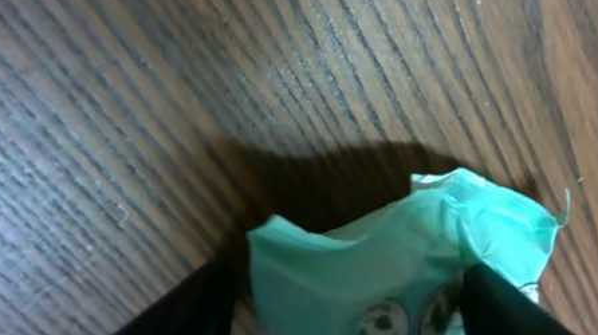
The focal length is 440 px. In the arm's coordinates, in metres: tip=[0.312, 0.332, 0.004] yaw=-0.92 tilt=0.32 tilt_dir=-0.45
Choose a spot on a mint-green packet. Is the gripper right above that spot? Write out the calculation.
Mint-green packet: at (392, 268)
Where the gripper would land: (347, 284)
Error right in the picture ≈ 0.007 m
Error up in the picture ≈ 0.009 m
Picture right, in the arm's axes = (cos(yaw), sin(yaw)) = (cos(-0.92), sin(-0.92)) = (0.606, -0.796)
Picture up, in the arm's axes = (-sin(yaw), cos(yaw)) = (0.796, 0.606)
Move = error right · picture right + error up · picture up = 0.007 · (0.606, -0.796) + 0.009 · (0.796, 0.606) = (0.011, 0.000) m
Target = tip + move = (0.312, 0.332) + (0.011, 0.000) = (0.323, 0.332) m
Distance to move = √(0.011² + 0.000²) = 0.011 m
Lined up (within 0.02 m)? 0.011 < 0.02, so yes
